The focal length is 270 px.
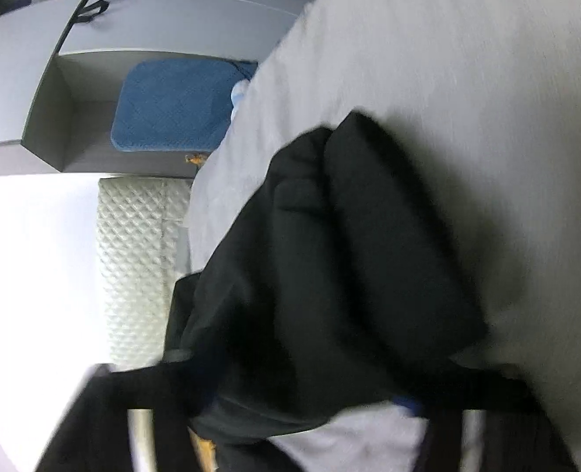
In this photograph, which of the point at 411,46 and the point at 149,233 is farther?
the point at 149,233

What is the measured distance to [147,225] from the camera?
3.459 feet

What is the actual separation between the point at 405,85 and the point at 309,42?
0.409 feet

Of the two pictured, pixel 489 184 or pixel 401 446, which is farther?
pixel 401 446

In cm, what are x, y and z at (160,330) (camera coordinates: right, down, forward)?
(-60.5, 43.1, 108.4)

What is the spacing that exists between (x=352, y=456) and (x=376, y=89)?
20.8 centimetres

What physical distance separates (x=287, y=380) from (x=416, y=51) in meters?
0.147

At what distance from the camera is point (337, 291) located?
87mm

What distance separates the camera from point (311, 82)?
0.567ft

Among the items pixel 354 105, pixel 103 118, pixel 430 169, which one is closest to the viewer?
pixel 430 169

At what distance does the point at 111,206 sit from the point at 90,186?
200 mm

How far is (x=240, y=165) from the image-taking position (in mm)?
344

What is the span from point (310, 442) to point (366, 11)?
29.8 cm

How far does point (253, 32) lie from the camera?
746 mm

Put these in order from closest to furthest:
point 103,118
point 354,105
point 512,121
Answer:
point 512,121
point 354,105
point 103,118

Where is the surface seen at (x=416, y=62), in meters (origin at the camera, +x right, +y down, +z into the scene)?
(0.054, -0.076, 0.090)

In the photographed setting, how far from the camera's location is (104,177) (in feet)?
3.271

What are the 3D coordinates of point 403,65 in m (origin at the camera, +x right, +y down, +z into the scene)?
(0.050, -0.079, 0.098)

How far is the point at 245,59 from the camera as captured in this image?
0.774 metres

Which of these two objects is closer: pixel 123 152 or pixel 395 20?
pixel 395 20

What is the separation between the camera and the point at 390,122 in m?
0.109

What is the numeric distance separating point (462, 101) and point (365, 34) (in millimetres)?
84

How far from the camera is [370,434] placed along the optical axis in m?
0.113
